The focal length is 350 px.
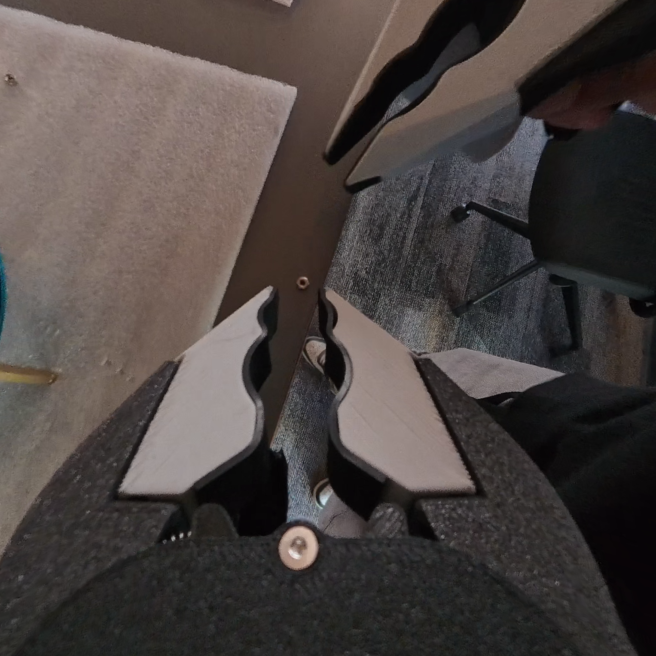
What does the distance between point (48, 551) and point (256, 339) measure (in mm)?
62

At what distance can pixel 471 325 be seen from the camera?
133.5 cm

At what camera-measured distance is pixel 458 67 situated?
120mm

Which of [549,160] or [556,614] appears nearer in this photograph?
[556,614]

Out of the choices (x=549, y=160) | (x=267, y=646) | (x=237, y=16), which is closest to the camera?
(x=267, y=646)

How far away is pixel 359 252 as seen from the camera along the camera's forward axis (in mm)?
1338

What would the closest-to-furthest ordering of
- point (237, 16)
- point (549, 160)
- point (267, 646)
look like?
point (267, 646) → point (237, 16) → point (549, 160)

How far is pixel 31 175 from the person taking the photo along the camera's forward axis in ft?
0.518

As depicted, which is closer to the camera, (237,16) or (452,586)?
(452,586)

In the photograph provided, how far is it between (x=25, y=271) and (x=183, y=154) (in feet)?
0.304

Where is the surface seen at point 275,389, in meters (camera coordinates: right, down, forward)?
(-0.024, 0.027, 0.153)

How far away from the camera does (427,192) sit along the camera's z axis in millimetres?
1428

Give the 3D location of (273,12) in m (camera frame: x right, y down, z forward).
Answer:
(-0.033, -0.184, 0.197)

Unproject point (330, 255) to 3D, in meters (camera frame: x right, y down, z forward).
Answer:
(0.000, -0.036, 0.170)

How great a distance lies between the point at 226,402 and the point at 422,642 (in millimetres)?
55

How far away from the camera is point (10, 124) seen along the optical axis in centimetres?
16.2

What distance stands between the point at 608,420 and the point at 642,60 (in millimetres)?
216

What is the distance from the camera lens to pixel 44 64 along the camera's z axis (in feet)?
0.563

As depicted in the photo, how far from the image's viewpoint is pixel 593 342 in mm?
1383

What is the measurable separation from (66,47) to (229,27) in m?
0.089

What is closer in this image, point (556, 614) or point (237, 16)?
point (556, 614)

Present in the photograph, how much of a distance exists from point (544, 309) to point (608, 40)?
148.0cm

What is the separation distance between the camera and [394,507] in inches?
2.45
